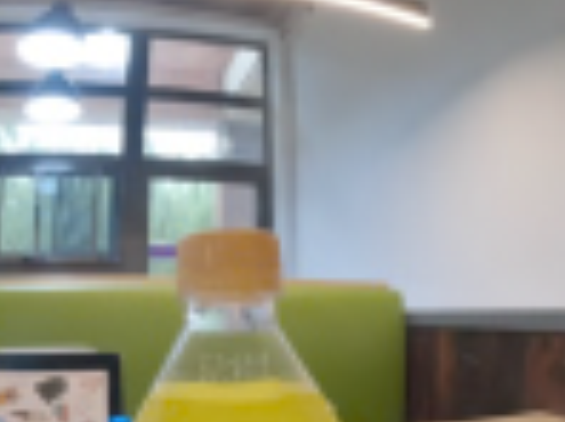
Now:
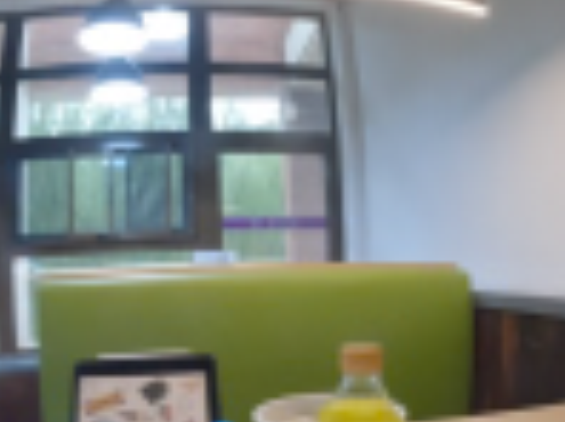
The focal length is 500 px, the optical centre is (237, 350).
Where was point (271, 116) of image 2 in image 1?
[205, 146]
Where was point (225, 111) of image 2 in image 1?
[160, 137]
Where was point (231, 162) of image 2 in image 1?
[161, 189]
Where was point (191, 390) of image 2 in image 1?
[91, 389]
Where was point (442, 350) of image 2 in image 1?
[372, 371]
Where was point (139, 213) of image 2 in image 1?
[66, 237]
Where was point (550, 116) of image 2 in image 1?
[491, 133]
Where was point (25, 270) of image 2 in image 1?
out of view
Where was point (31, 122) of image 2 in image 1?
out of view
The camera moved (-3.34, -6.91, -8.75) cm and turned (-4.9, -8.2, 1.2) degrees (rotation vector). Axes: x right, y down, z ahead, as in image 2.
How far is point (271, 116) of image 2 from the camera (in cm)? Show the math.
Same point in image 1: (205, 146)
Lens distortion: too large to triangulate
Depth ≈ 309.8 cm
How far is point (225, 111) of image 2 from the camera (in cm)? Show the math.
Same point in image 1: (160, 137)
Lens distortion: too large to triangulate
Depth ≈ 304.0 cm
